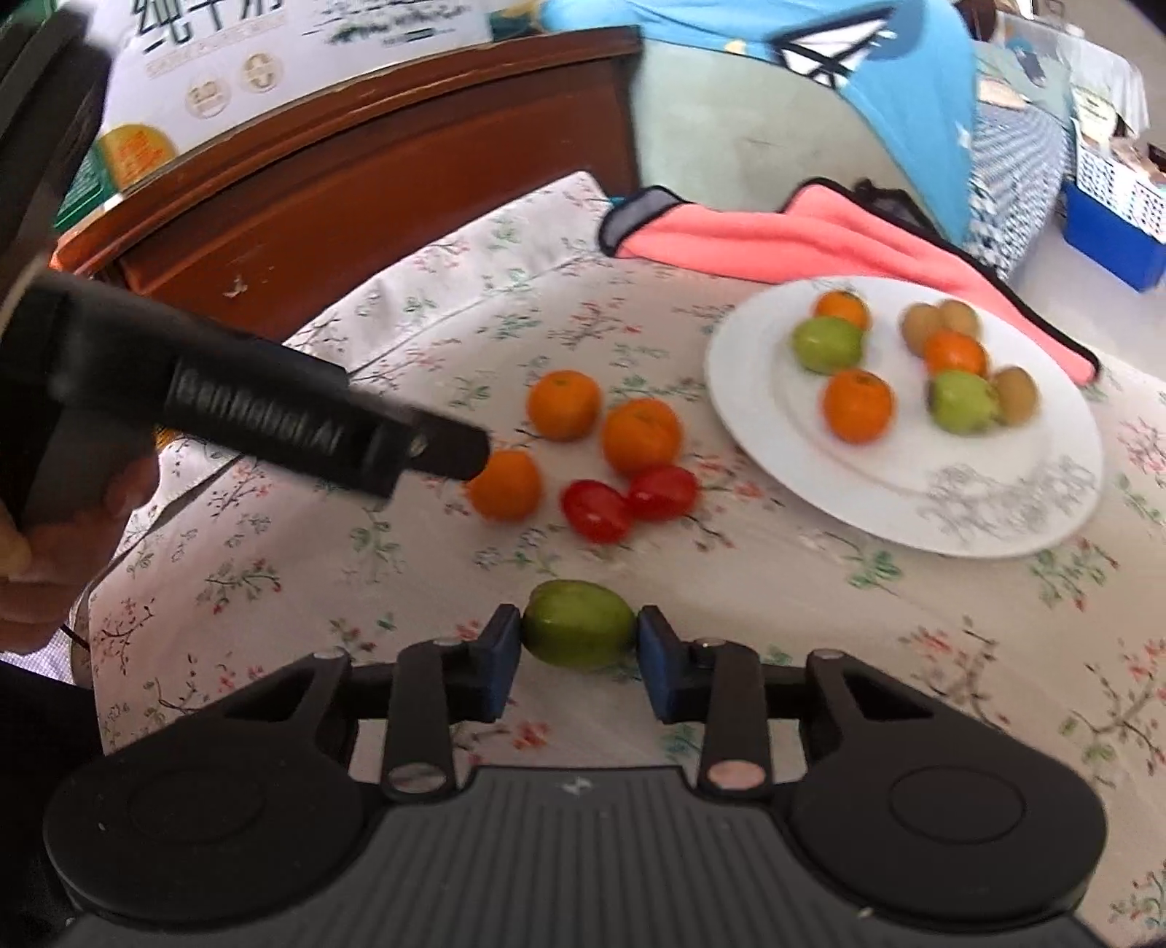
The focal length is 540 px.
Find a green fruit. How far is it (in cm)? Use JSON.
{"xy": [578, 622], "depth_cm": 13.0}
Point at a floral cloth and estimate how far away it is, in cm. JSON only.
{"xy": [865, 614], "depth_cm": 15.7}
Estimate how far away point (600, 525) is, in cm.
18.8
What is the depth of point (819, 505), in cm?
17.6
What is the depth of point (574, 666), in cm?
13.4
